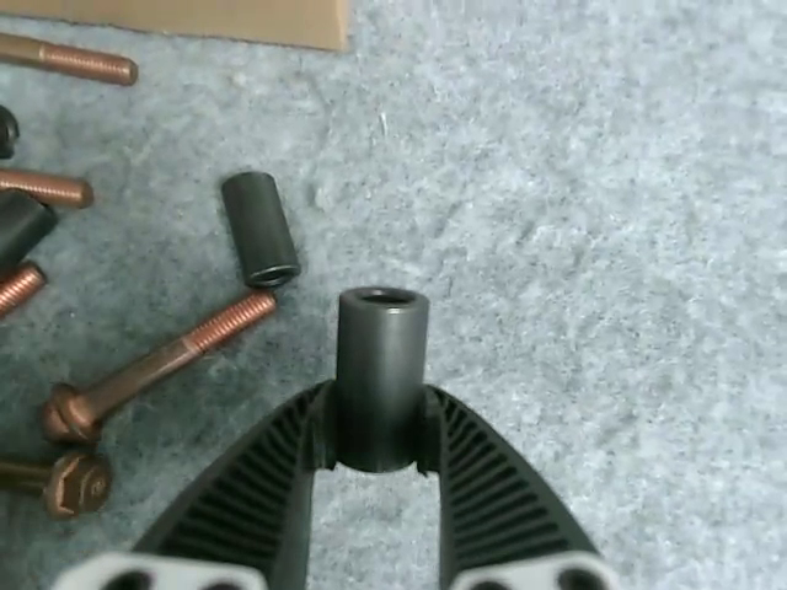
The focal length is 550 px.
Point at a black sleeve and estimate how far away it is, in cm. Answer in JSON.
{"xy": [383, 361], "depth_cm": 11.4}
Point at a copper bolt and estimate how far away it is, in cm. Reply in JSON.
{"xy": [161, 361], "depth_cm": 16.7}
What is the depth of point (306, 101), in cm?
19.9
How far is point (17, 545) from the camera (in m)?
0.16
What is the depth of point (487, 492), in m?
0.09
